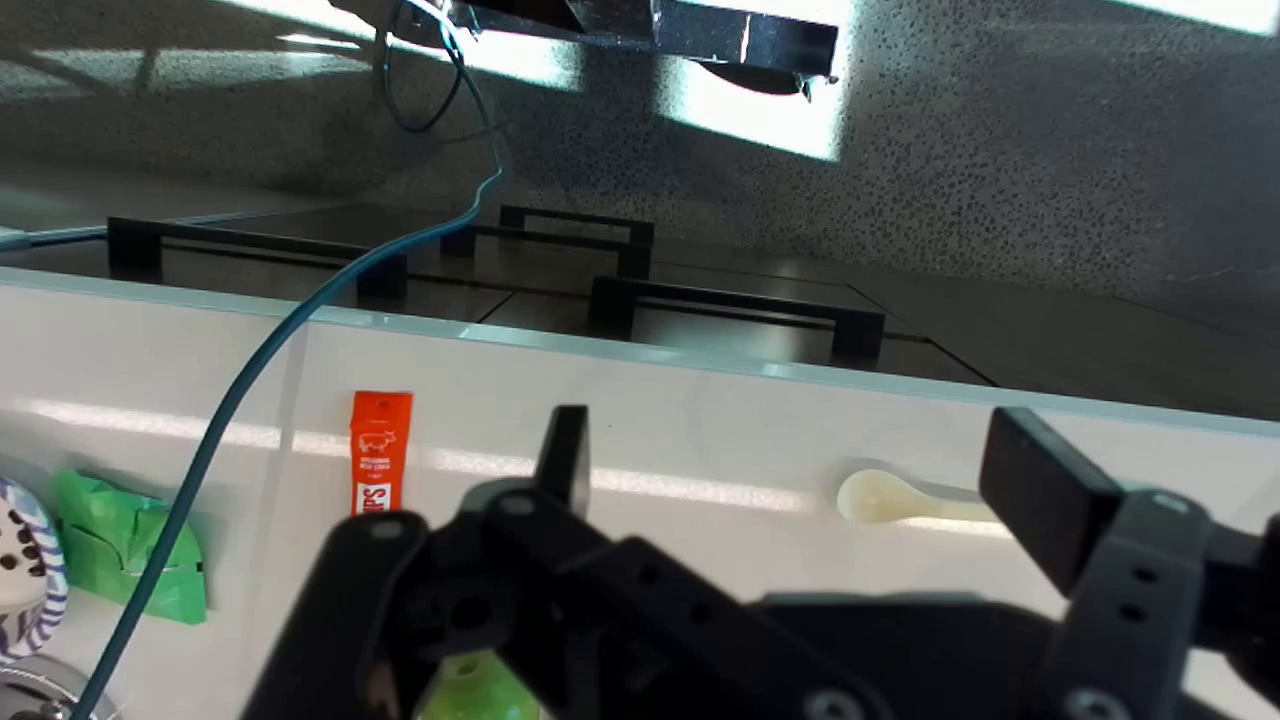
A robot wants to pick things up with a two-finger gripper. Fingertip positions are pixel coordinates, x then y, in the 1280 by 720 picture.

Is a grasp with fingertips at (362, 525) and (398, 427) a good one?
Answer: No

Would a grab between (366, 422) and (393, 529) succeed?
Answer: No

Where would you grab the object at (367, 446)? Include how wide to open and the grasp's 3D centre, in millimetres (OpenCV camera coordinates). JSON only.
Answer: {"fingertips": [[340, 449], [417, 451]], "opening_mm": 48, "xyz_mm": [-164, 54, 449]}

